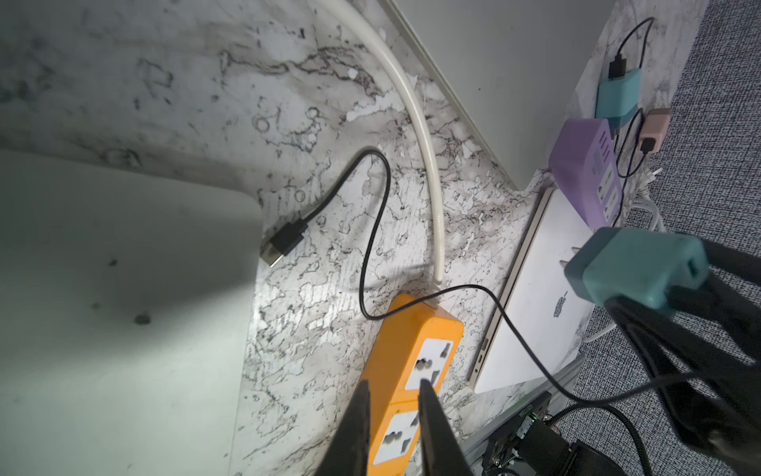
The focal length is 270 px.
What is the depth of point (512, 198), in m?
0.237
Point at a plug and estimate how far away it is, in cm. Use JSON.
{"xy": [289, 235], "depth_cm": 12.0}
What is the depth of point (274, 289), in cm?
12.8
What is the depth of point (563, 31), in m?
0.191
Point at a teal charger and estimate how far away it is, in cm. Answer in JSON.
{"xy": [630, 263], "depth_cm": 12.7}
